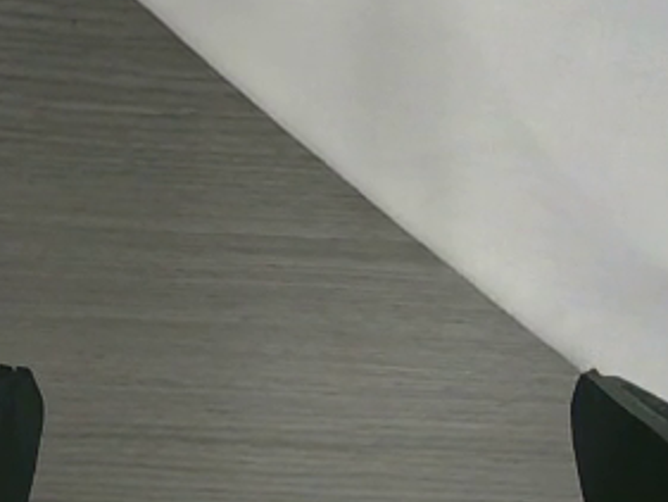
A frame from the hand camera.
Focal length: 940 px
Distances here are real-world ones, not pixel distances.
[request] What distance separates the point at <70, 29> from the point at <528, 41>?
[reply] 5.5 in
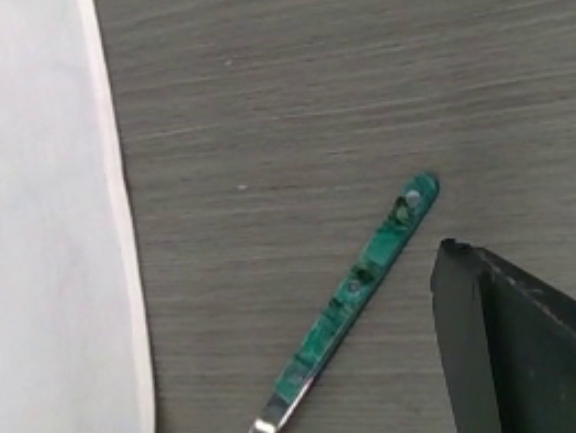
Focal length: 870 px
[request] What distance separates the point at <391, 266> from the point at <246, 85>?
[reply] 4.5 in
